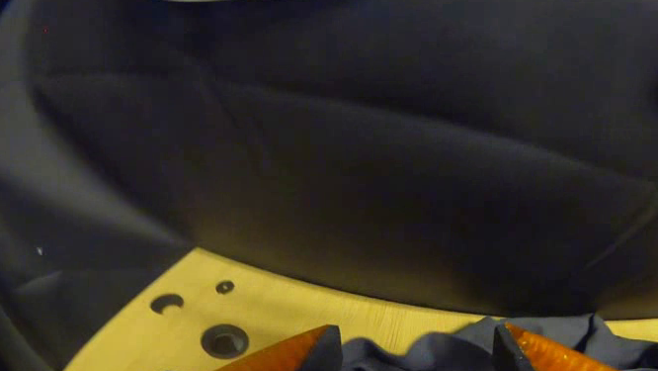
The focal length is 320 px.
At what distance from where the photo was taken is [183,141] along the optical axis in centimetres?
26.9

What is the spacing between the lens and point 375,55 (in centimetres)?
16.4

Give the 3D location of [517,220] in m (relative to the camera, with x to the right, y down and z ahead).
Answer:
(0.134, 0.029, 0.197)

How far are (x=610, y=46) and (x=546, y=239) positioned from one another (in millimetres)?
170

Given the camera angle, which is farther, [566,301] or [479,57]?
[566,301]

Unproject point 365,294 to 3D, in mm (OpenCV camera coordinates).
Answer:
(36, 141, 343)

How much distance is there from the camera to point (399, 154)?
0.652 feet

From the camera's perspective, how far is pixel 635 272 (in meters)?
0.182

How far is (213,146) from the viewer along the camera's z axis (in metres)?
0.258

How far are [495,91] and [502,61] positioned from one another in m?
0.020

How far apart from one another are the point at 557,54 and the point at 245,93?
19.9cm

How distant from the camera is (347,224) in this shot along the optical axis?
0.261 m

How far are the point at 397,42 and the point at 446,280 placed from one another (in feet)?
0.781

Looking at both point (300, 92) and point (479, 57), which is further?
point (300, 92)

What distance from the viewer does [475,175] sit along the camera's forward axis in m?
0.188

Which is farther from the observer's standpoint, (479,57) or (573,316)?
(573,316)

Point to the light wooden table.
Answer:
(125, 342)

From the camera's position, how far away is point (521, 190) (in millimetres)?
181
